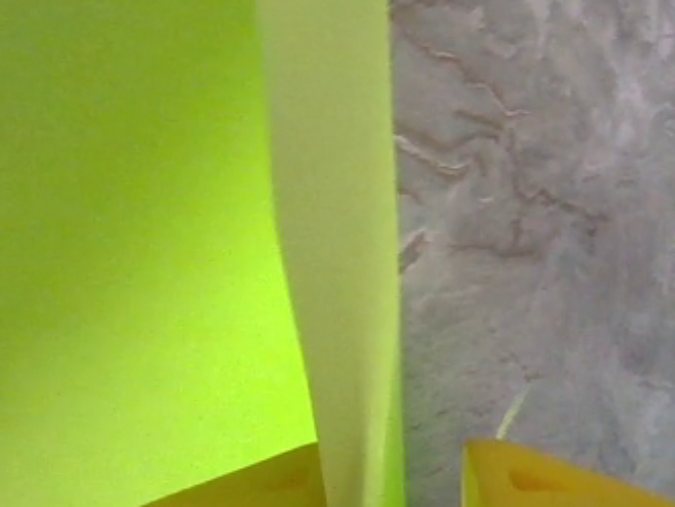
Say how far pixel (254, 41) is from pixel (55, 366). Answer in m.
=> 0.053 meters
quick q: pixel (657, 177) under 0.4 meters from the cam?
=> yep
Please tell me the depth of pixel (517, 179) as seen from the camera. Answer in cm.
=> 19.9 centimeters
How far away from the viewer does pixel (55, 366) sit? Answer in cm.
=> 11.0 centimeters
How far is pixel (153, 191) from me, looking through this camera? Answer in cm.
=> 11.2 centimeters
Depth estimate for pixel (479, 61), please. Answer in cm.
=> 17.2 centimeters
